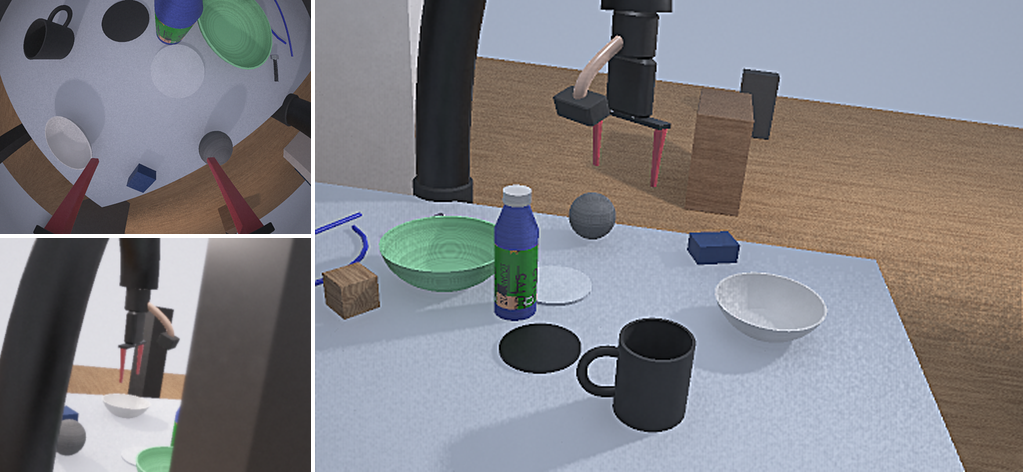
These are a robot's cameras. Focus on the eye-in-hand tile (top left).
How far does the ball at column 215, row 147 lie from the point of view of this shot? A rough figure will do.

It's roughly 19cm from the lens.

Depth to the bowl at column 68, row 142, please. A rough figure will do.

About 26cm.

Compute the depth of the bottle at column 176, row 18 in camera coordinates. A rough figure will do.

I'd estimate 9cm.

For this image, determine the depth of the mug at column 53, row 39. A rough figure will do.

I'd estimate 13cm.

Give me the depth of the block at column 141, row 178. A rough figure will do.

The depth is 26cm.

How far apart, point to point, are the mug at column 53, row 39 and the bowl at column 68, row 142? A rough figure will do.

It's about 23cm.

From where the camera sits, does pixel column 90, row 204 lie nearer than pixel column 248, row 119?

No

